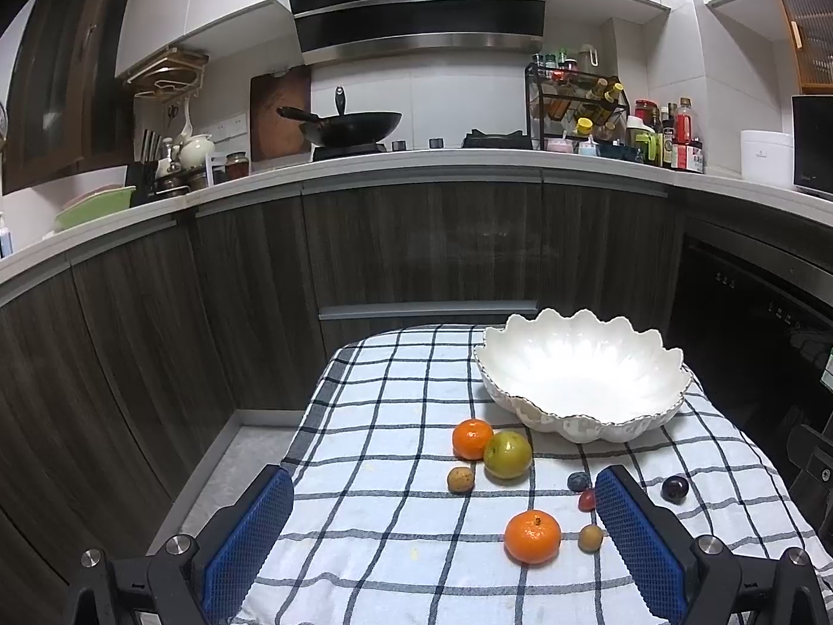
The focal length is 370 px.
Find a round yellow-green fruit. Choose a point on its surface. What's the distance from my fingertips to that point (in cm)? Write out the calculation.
Where the fingertips would meet: at (442, 459), depth ≈ 13.1 cm
Round yellow-green fruit: at (506, 459), depth ≈ 33.7 cm
Ahead = object depth − fingertip depth = 33.7 − 13.1 = 20.6 cm
Right of the fingertips ≈ 6.0 cm
Down from the fingertips ≈ 5.6 cm
Total distance = √(ahead² + right² + down²) = √(20.6² + 6.0² + 5.6²) = 22.2 cm
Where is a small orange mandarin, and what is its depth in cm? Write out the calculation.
Position in the image: (469, 437)
Opposite edges: (460, 457), (479, 419)
Size in the image = √((479 − 460)² + (457 − 419)²) = 42 px
Physical size ≈ 4.5 cm
Distance from the camera = focal length × physical size ÷ size in the image = 370 × 4.5 ÷ 42 = 39.6 cm
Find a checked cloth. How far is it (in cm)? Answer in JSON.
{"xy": [386, 610], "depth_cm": 23.1}
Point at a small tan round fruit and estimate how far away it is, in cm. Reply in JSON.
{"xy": [459, 478], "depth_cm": 33.6}
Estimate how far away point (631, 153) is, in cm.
80.2
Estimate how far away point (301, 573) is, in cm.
25.5
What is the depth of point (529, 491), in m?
0.339
